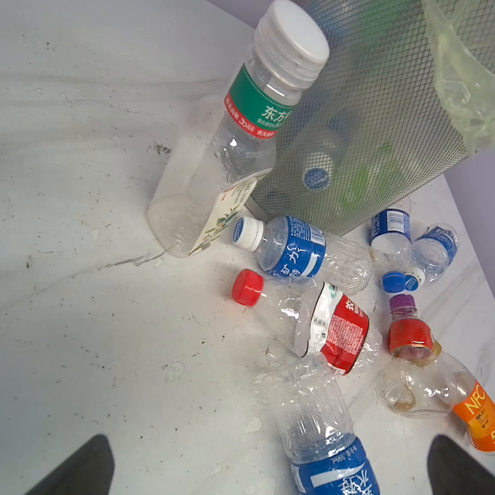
**Question:** If the blue-labelled bottle at pixel (298, 251) were shoved sideways into the orange-label bottle at pixel (490, 429), which side of the blue-labelled bottle at pixel (298, 251) would take the hit, left or right, as the camera sees it?
**Answer:** right

**Question:** If the arms must not cross, with one working from the image's left and the other from its right, which object goes to the right arm, the orange-label bottle at pixel (490, 429) or the blue-labelled bottle at pixel (298, 251)?
**Answer:** the orange-label bottle

